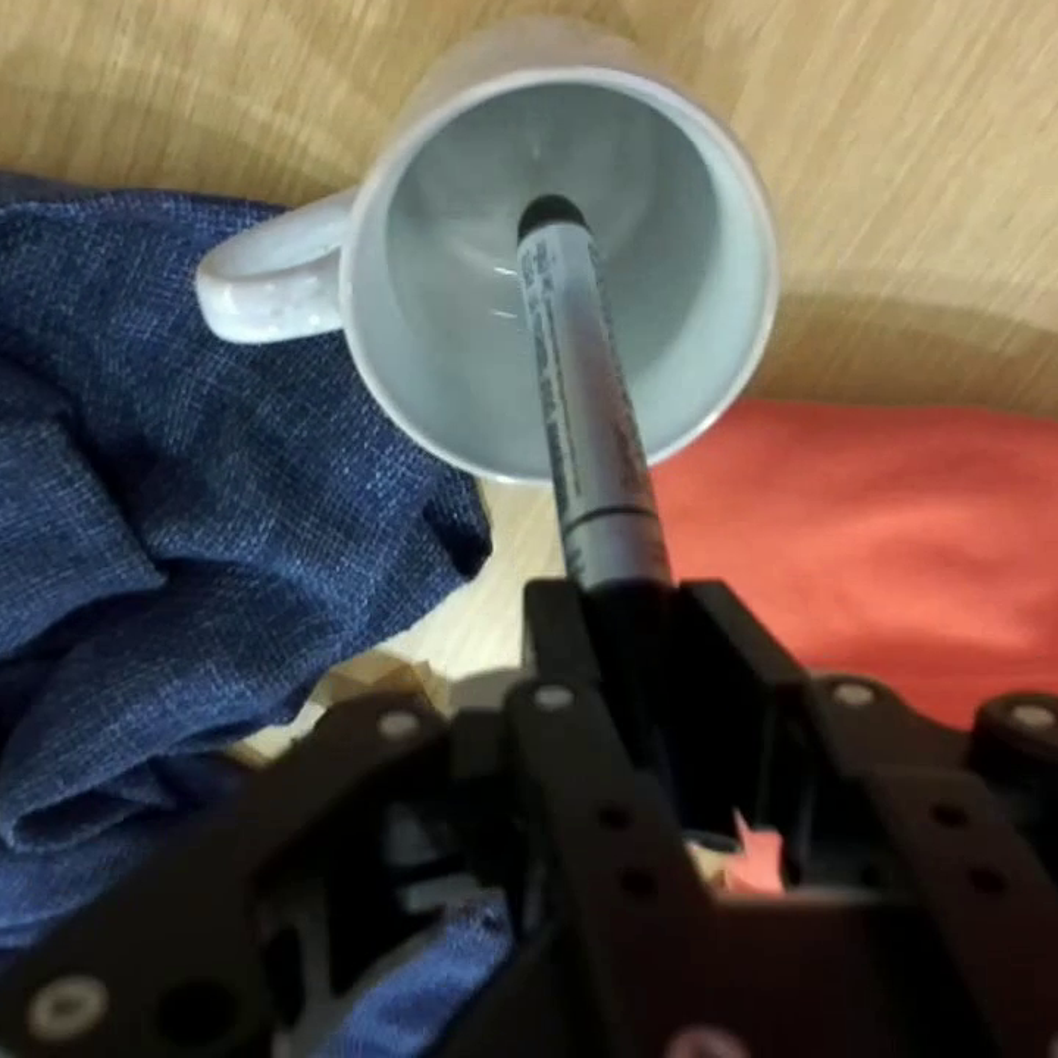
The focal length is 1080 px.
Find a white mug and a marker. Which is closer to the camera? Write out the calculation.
White mug: at (544, 115), depth ≈ 29.1 cm
Marker: at (595, 453), depth ≈ 18.4 cm
Compare the depths: 18.4 < 29.1
Closer to the camera: marker
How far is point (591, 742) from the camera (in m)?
0.12
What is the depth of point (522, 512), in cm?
39.2
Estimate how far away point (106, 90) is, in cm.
31.4
